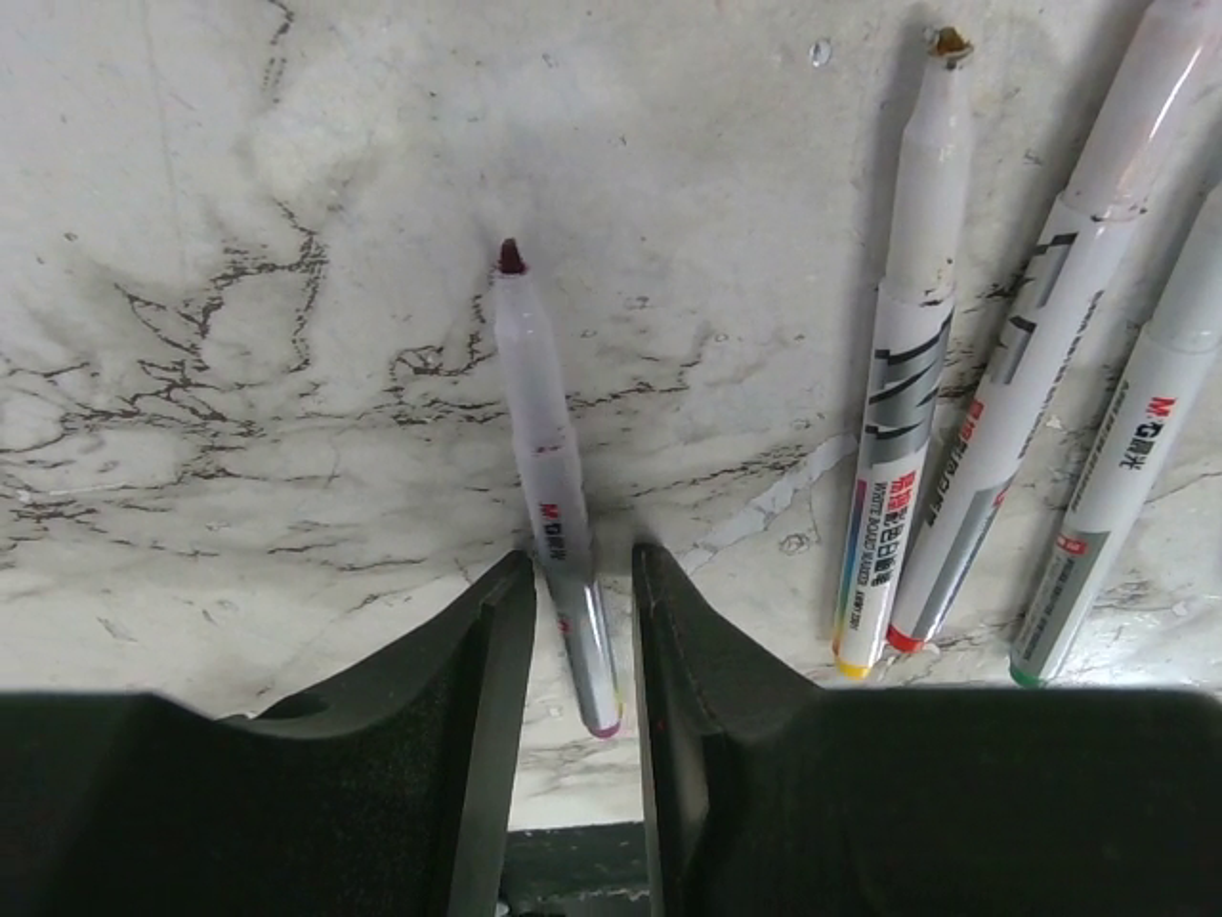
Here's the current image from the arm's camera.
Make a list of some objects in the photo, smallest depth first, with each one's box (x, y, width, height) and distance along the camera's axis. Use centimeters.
1. white marker pen: [888, 0, 332, 651], 9.1 cm
2. white marker pen: [832, 29, 142, 649], 9.7 cm
3. white marker pen: [1010, 191, 212, 495], 10.5 cm
4. white marker pen: [493, 239, 129, 498], 12.0 cm

